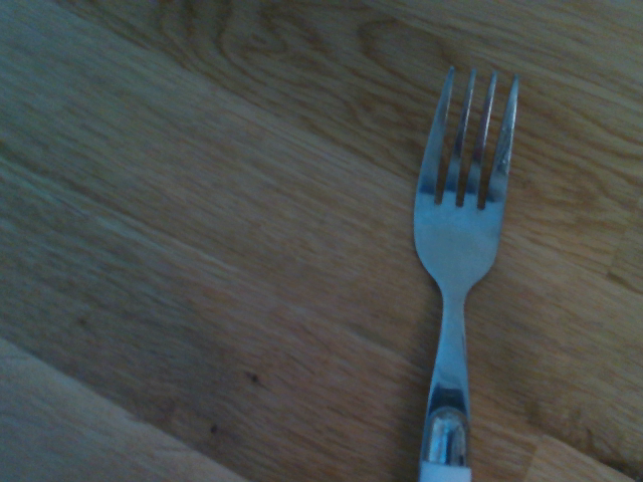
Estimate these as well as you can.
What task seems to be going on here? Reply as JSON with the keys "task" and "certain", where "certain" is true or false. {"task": "possibly getting ready to pick up the fork", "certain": false}
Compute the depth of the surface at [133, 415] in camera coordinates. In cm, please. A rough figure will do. 18 centimeters.
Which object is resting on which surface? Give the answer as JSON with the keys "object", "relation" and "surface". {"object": "fork", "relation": "on", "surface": "wooden surface"}
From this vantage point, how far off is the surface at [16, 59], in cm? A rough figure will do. 21 centimeters.
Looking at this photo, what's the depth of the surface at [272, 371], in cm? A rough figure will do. 18 centimeters.
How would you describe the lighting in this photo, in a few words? Dim, with a bluish tint
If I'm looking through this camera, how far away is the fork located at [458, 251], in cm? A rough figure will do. 19 centimeters.
